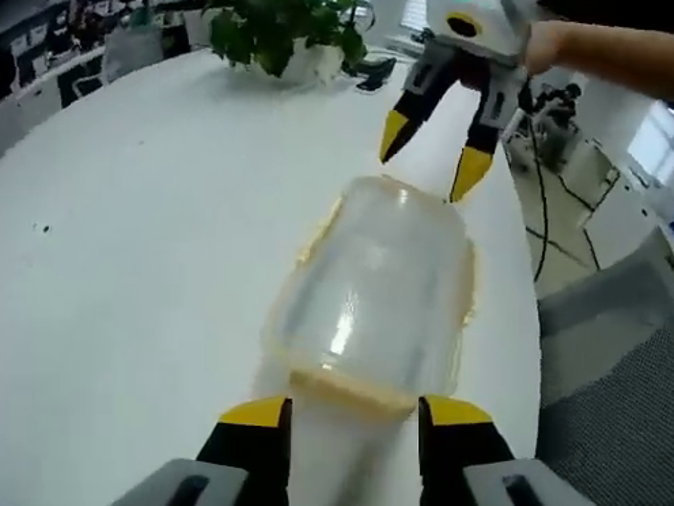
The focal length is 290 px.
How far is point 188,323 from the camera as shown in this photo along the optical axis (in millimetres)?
205

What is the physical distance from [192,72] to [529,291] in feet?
3.155

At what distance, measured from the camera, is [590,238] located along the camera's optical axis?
80.11 inches

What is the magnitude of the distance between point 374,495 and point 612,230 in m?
3.001

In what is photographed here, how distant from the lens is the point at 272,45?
0.482 meters

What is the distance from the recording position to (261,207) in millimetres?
305

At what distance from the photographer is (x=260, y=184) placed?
33.1cm

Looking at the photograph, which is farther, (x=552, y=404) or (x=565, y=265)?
(x=565, y=265)

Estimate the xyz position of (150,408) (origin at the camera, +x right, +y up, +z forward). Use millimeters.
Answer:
(-140, -109, 153)

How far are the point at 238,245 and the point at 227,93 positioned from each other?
46.2 cm

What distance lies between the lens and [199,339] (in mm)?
199

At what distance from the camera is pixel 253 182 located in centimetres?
33.1

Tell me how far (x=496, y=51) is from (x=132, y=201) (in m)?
0.398

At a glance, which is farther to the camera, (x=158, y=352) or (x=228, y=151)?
(x=228, y=151)

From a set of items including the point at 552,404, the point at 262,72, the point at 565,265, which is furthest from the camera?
the point at 565,265

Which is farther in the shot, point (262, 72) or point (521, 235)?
point (262, 72)

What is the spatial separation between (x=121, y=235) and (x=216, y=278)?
13.6 cm

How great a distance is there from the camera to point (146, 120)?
426 millimetres

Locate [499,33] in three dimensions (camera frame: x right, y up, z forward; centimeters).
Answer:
(10.4, 15.3, 12.9)

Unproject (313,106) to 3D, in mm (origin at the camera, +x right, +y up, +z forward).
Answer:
(-53, 290, 520)

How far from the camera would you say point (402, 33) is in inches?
154.35

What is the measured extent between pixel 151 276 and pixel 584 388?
17.48 inches

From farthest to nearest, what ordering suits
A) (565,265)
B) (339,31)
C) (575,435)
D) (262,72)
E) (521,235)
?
(565,265), (262,72), (339,31), (521,235), (575,435)
